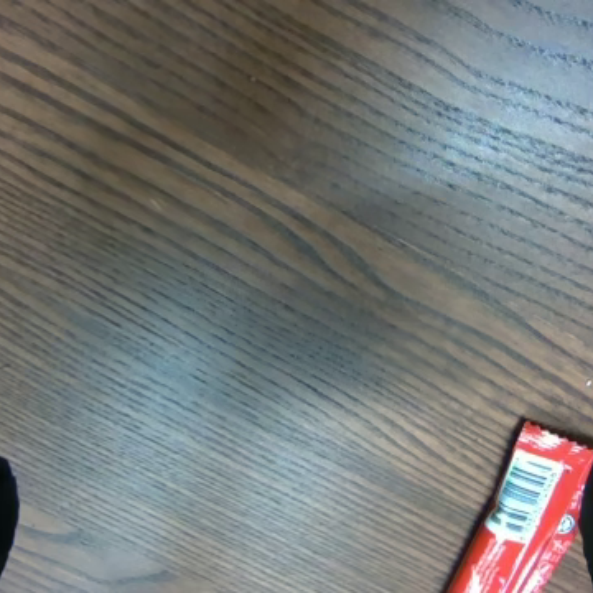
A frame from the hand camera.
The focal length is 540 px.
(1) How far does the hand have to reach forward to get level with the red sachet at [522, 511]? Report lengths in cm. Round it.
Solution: Approximately 7 cm
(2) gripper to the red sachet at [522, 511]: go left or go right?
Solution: Right
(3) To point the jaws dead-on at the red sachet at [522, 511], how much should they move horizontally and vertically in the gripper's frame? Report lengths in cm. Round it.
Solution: 8 cm right, 8 cm down
